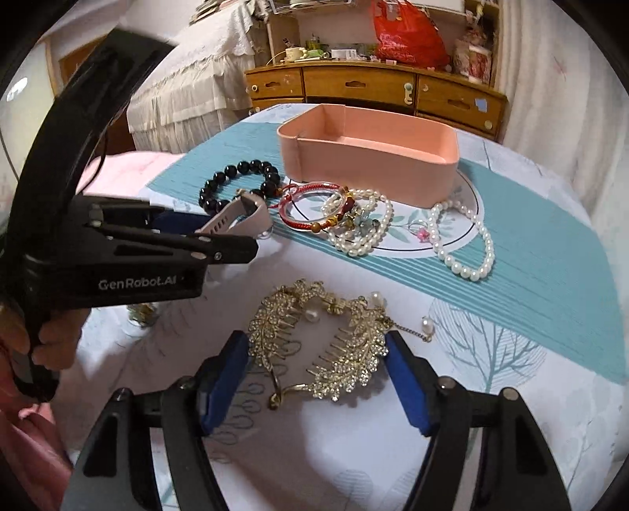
point (311, 449) camera range: 97 millimeters
point (284, 351) ↔ point (140, 425) distance: 89 millimeters
point (313, 441) distance from point (330, 242): 134 millimeters
range point (311, 449) to point (425, 108): 1020 millimeters
estimated depth of point (366, 314): 129 millimeters
farther object (point (313, 441) | point (140, 425)): Point (313, 441)
